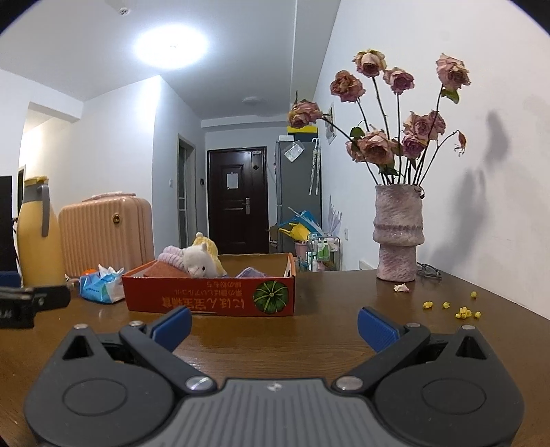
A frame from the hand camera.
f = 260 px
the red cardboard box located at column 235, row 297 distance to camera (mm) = 422
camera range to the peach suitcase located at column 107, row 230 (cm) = 58.5
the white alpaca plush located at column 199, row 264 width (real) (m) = 0.051
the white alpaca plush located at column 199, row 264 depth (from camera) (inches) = 16.6
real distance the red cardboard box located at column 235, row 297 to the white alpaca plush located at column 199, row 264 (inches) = 3.3
